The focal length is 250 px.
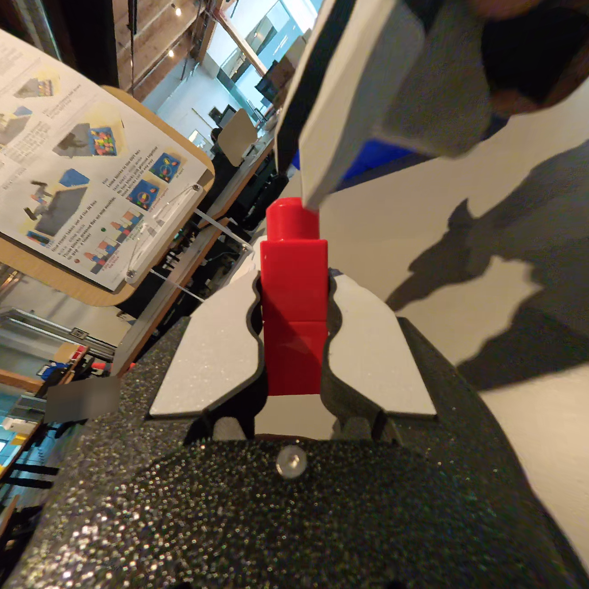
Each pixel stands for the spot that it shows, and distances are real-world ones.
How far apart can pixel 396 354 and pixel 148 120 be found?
56.9 cm

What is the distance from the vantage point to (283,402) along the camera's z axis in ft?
0.76

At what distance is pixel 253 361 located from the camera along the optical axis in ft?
0.25

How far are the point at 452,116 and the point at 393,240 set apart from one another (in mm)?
166

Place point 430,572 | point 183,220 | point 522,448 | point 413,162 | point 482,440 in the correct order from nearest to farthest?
point 430,572, point 482,440, point 522,448, point 413,162, point 183,220

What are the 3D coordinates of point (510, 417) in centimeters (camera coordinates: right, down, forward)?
(10.3, 5.9, 11.8)

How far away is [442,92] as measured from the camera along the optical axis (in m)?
0.08

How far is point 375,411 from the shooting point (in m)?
0.06

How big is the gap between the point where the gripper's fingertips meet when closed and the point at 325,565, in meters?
0.12

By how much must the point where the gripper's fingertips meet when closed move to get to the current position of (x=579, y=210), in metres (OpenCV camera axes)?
(0.167, -0.040, 0.001)

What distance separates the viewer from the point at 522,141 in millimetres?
199

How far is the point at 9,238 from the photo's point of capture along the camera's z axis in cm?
36.8

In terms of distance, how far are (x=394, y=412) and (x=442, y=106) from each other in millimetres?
97

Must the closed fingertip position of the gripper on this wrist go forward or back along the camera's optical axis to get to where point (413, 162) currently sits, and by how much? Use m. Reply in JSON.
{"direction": "forward", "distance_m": 0.149}

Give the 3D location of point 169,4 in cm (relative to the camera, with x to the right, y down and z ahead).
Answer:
(-232.4, -538.7, 459.5)

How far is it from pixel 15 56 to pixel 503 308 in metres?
0.75

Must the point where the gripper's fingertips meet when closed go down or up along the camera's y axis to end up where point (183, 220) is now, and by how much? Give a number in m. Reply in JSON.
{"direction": "up", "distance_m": 0.128}

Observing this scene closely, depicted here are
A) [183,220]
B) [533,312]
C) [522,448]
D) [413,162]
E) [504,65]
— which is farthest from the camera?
[183,220]

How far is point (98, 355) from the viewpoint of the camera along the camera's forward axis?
4.94 m

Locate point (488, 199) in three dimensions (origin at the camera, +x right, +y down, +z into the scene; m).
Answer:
(0.151, -0.074, 0.192)

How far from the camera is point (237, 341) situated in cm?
8.4

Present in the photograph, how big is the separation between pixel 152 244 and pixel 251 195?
1.49m

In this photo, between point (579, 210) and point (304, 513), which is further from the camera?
point (579, 210)

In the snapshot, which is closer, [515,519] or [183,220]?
[515,519]

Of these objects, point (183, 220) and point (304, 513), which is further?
point (183, 220)

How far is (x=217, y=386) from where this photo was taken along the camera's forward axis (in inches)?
2.70
